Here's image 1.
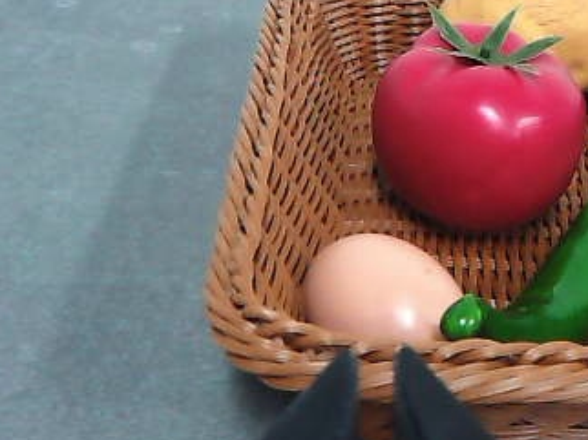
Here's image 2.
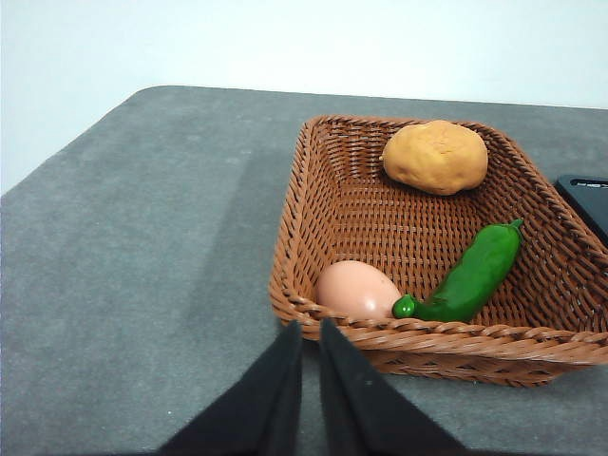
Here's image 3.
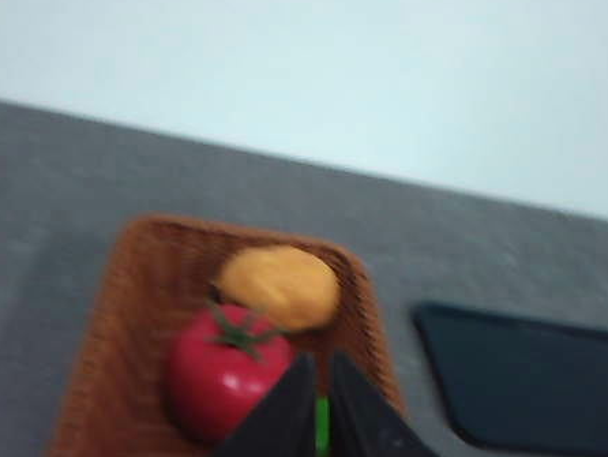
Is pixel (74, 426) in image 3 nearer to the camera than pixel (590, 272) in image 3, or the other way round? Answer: pixel (74, 426) in image 3
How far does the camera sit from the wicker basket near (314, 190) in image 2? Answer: around 33.4 centimeters
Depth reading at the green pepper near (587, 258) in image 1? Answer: around 27.1 centimeters
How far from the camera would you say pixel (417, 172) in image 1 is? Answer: around 30.5 centimeters
